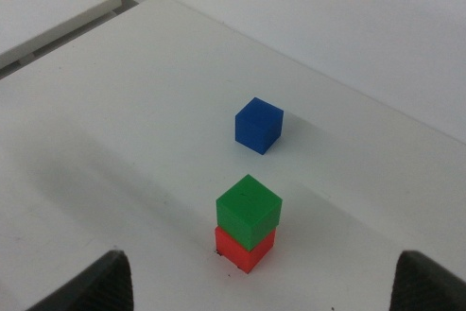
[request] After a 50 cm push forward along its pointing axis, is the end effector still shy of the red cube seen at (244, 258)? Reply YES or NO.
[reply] NO
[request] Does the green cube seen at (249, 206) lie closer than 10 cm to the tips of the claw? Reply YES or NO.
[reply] NO
